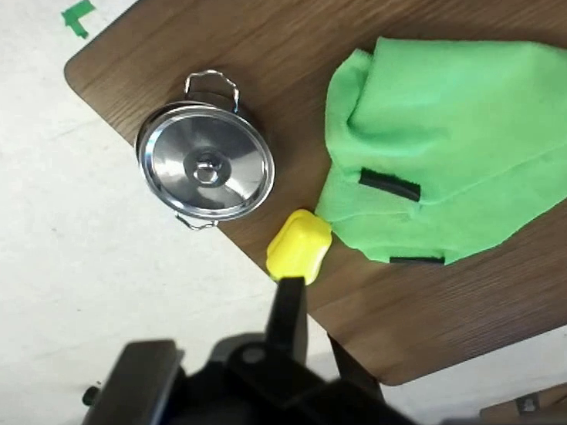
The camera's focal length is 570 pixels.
Prompt: What is the range offset of pixel (11, 133) behind pixel (402, 42)?
Response: Just about 976 mm.

Prompt: camera to the lidded metal pot at (206, 163) distance pls
Response: Approximately 426 mm.

Prompt: Depth of pixel (163, 169) from the viewer?
Response: I'd estimate 439 mm.

Prompt: From this vantage point, how far off is pixel (229, 398)?
Response: Depth: 112 mm.

Prompt: Measure pixel (163, 169) to the lidded metal pot at (206, 163), straight line.
Response: approx 35 mm

Prompt: How far does the camera sit from pixel (374, 202)?
Response: Depth: 452 mm.

